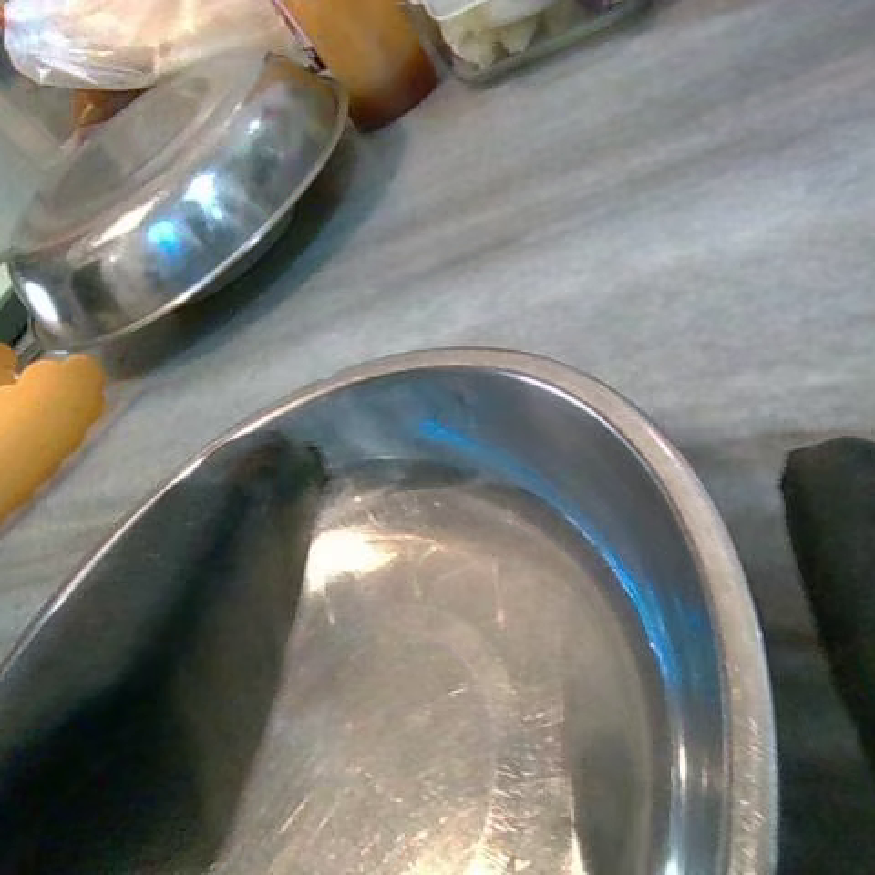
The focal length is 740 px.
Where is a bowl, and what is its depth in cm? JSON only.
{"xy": [175, 192], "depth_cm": 25.4}
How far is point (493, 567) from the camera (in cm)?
14.8
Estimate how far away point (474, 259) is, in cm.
20.7
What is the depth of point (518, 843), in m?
0.111
